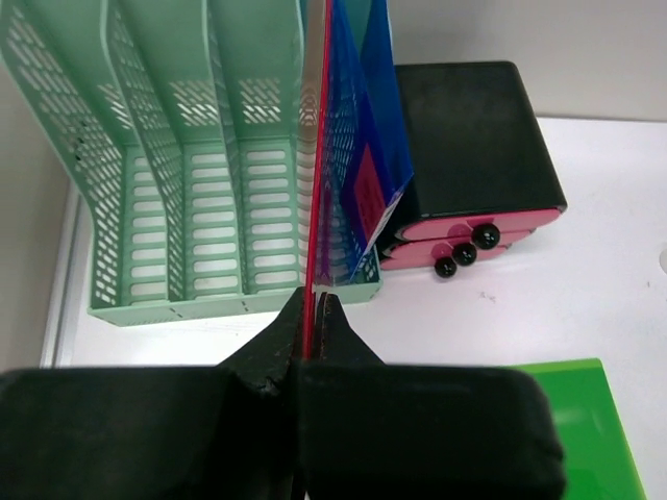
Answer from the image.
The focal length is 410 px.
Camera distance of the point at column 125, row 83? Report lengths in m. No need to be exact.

Approx. 0.37 m.

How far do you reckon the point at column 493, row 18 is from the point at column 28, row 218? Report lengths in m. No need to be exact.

Approx. 0.63 m.

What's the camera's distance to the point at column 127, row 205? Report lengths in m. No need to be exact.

Approx. 0.56 m.

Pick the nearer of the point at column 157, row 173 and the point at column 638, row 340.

The point at column 157, row 173.

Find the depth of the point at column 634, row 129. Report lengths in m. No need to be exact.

Approx. 0.72 m.

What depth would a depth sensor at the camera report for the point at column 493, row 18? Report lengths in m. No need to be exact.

Approx. 0.50 m.

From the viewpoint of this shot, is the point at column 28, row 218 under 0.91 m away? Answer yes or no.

Yes.

